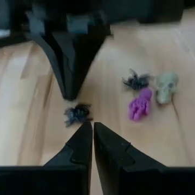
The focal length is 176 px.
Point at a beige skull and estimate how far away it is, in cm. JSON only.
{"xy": [166, 86], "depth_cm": 16.0}
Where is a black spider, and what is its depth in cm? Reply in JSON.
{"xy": [77, 112], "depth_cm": 18.2}
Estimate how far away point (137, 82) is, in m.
0.186
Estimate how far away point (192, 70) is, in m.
0.181
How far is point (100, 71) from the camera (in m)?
0.216
